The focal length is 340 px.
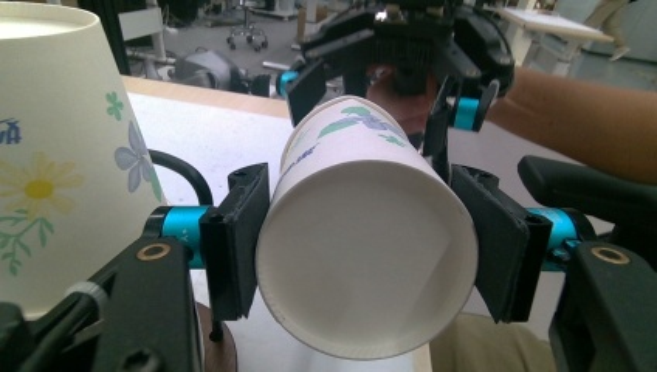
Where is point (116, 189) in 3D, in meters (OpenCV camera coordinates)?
(-0.067, 0.001, 0.106)

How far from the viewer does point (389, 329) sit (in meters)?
0.08

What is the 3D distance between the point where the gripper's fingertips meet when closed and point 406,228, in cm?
3.9

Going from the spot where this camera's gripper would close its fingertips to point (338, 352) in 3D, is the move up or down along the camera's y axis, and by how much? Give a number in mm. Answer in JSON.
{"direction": "down", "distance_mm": 33}

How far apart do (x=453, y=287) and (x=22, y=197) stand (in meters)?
0.11

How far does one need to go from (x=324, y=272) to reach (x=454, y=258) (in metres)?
0.03

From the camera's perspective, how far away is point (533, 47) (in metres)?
3.21

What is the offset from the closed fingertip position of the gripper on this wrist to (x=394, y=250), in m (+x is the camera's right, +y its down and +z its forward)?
(0.005, 0.007, -0.037)

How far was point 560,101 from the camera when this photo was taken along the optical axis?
29.4 cm

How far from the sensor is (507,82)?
178 millimetres

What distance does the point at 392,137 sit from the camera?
0.309 ft

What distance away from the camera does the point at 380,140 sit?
0.280ft

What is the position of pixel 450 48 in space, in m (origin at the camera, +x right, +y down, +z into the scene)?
(0.070, -0.079, 0.192)

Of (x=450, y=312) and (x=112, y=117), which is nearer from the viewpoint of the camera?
(x=450, y=312)

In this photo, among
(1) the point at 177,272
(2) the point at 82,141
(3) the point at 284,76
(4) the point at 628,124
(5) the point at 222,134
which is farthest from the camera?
(5) the point at 222,134

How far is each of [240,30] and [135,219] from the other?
386.8cm

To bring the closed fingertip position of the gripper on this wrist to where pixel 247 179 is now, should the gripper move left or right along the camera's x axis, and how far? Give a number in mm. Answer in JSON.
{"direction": "left", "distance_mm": 32}

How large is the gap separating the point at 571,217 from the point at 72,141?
0.421ft

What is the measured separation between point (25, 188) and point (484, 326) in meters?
0.39

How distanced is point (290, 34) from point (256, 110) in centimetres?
354.3

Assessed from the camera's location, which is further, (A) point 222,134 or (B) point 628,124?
(A) point 222,134

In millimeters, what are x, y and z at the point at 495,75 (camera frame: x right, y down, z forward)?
(89, -59, 179)

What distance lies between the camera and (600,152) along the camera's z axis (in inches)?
11.83

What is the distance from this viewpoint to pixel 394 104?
243 mm

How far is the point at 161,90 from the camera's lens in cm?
56.2

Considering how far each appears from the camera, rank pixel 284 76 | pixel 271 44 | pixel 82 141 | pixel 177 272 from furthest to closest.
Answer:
pixel 271 44
pixel 284 76
pixel 82 141
pixel 177 272
